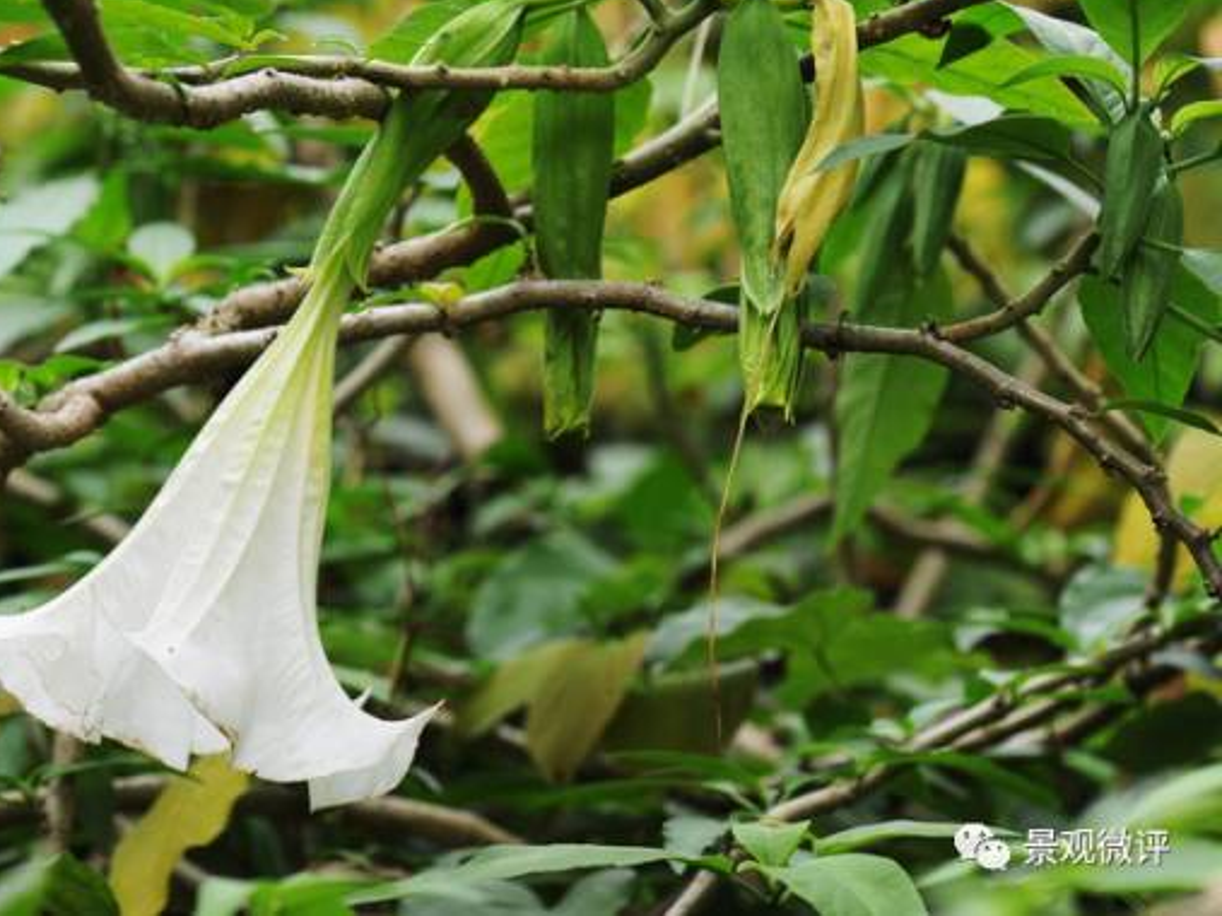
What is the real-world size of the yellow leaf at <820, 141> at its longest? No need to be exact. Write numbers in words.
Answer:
Eleven centimetres
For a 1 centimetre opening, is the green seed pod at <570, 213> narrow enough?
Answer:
No
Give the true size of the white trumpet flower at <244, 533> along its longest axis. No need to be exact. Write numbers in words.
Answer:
Twenty-eight centimetres
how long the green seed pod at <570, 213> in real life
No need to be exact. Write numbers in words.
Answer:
Sixteen centimetres
